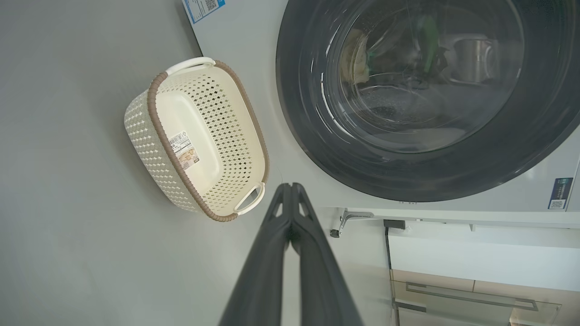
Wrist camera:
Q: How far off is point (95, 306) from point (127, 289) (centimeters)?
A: 5.2 centimeters
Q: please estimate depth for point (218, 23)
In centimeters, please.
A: 44.2 centimeters
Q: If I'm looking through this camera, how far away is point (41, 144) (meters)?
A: 0.323 meters
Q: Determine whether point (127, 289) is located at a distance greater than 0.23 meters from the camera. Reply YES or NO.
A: YES
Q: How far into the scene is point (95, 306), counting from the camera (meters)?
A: 0.355 meters
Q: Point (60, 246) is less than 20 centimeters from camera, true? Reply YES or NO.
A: NO
